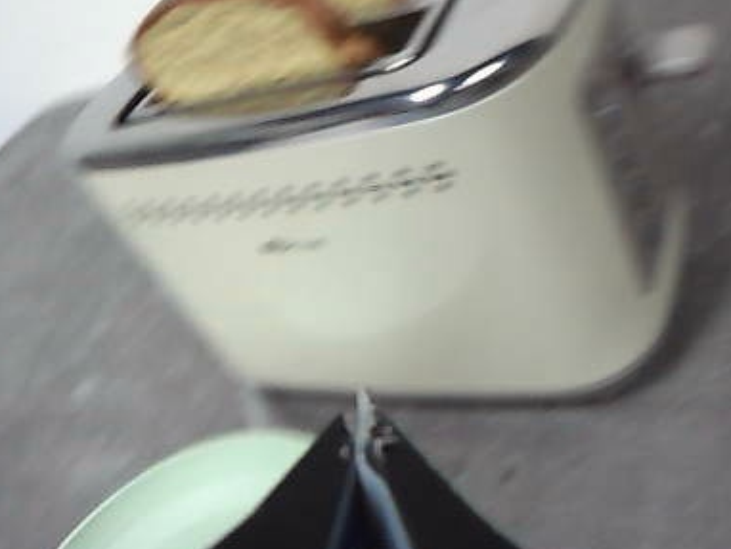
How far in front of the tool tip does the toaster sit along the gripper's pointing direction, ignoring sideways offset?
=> about 195 mm
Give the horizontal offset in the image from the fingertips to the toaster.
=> right 37 mm
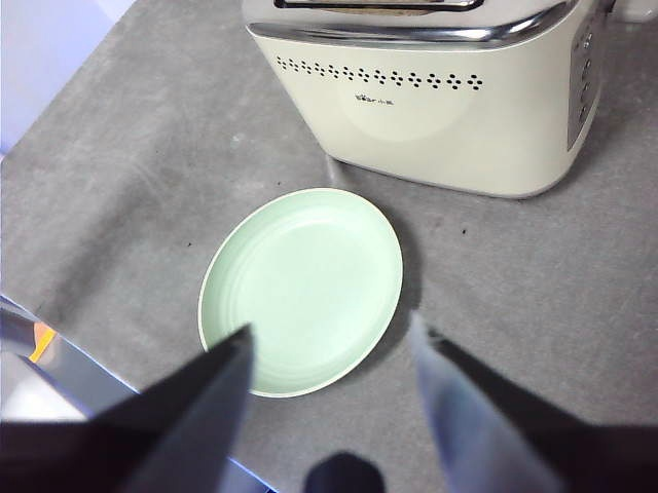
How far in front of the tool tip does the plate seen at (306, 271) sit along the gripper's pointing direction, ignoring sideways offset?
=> about 281 mm
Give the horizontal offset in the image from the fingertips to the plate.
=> left 28 mm
